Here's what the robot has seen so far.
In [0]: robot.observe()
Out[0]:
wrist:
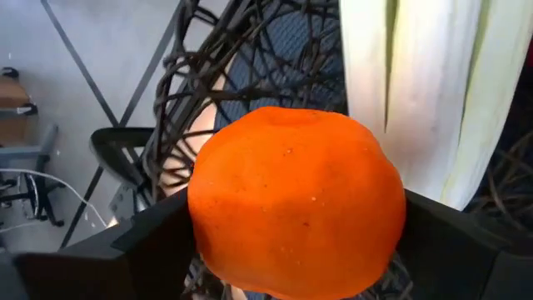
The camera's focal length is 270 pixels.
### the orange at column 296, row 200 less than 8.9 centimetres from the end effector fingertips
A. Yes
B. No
A

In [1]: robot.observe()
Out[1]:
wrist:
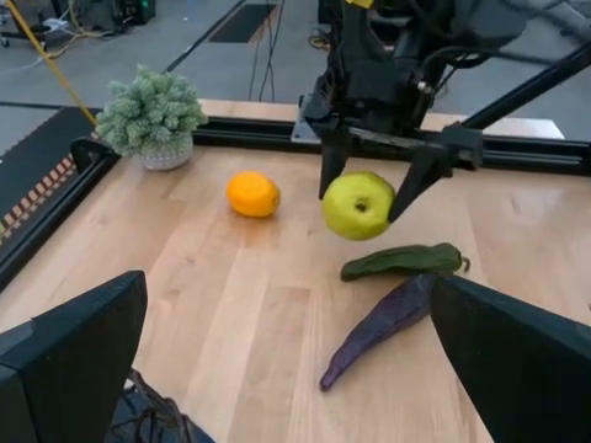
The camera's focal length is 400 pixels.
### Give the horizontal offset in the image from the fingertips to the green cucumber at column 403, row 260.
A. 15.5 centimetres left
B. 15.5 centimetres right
B

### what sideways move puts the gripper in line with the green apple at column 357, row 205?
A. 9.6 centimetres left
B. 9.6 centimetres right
B

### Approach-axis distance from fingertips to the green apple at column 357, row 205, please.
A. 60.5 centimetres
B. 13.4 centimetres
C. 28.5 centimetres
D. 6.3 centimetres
C

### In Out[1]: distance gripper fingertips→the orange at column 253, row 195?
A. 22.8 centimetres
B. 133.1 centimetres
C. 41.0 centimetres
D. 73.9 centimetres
C

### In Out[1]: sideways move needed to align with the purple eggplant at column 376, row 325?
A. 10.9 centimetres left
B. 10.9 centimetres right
B

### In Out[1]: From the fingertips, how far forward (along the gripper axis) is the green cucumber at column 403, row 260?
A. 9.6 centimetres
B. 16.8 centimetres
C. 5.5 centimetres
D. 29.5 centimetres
D

